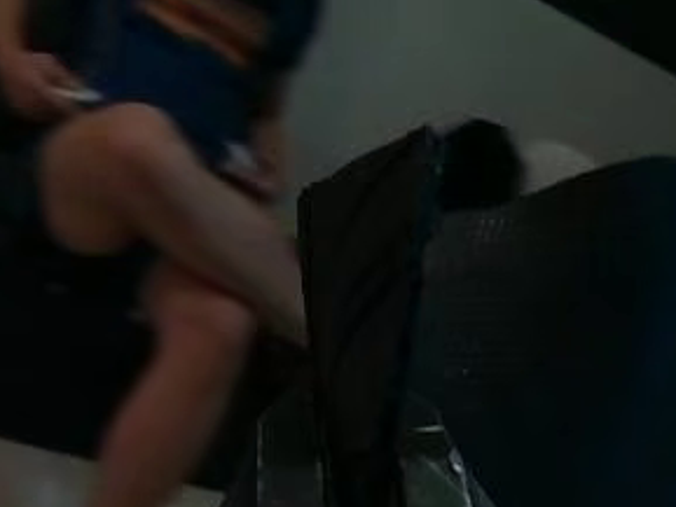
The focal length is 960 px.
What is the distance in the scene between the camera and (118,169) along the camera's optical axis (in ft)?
3.255

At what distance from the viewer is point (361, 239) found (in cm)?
9.8

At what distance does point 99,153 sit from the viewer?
100.3cm

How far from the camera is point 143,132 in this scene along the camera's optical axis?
0.995 m

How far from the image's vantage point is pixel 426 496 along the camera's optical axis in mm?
81

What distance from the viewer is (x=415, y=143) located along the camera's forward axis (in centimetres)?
10.3

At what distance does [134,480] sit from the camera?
3.261 feet

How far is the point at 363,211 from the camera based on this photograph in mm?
101

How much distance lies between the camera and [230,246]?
99.3 centimetres

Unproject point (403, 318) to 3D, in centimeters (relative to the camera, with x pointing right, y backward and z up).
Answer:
(0.6, -8.7, -0.6)
